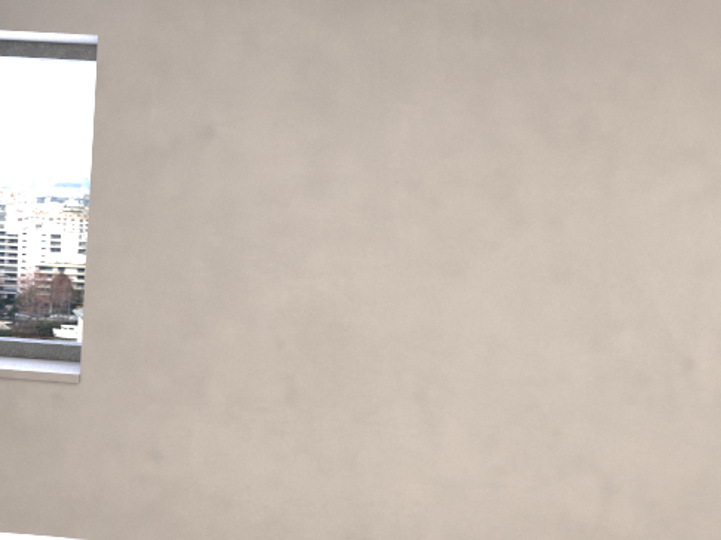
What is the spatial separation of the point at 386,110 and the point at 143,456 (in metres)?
1.76

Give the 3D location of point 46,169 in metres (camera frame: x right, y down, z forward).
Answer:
(-1.42, -0.45, 5.86)

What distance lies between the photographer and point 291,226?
17.8 ft

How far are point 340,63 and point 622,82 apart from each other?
114 cm

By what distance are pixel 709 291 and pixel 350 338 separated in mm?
1455

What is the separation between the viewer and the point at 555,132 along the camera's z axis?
539cm

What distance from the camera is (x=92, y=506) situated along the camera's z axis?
550cm

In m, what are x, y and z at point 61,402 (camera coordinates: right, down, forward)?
(-1.26, 0.56, 5.48)

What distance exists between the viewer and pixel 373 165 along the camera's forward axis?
213 inches

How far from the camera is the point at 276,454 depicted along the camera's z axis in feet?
18.0

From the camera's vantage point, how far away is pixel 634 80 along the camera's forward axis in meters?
5.37

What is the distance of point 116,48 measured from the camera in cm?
540

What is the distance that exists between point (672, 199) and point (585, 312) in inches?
22.5

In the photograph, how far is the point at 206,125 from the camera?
541cm

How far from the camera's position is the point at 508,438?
17.9ft

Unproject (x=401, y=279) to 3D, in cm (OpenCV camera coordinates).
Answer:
(17, 4, 543)

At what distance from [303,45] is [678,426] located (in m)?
2.17

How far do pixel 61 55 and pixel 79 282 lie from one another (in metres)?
1.02
